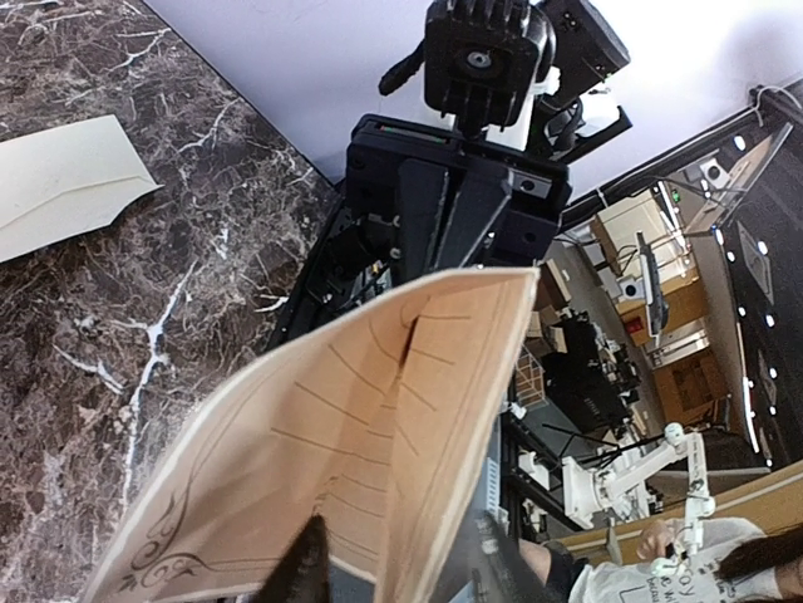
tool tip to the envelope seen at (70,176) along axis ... 29.0 centimeters
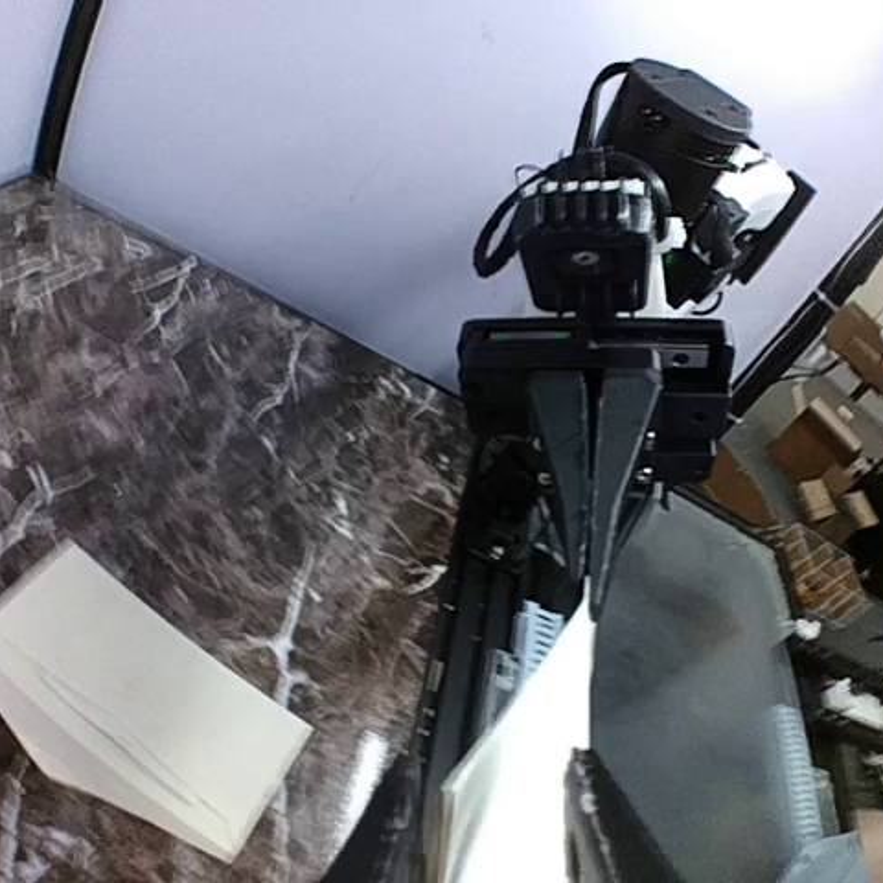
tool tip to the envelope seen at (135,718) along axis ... 17.0 centimeters
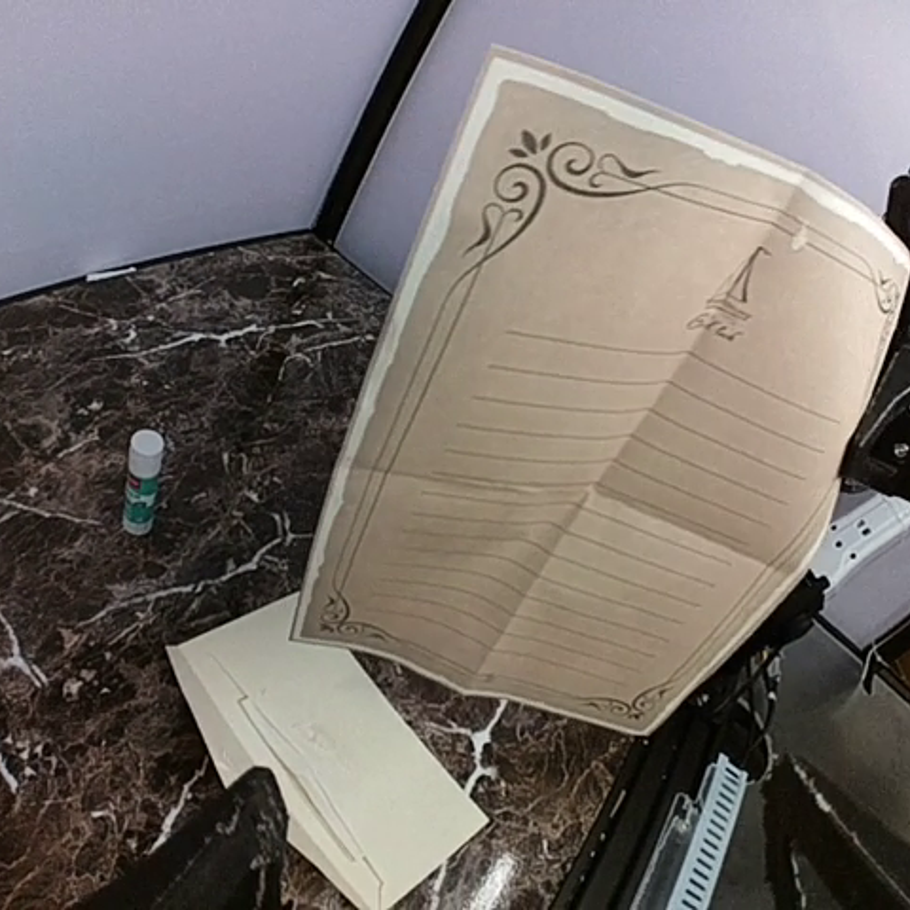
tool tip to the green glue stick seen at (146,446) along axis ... 28.7 centimeters
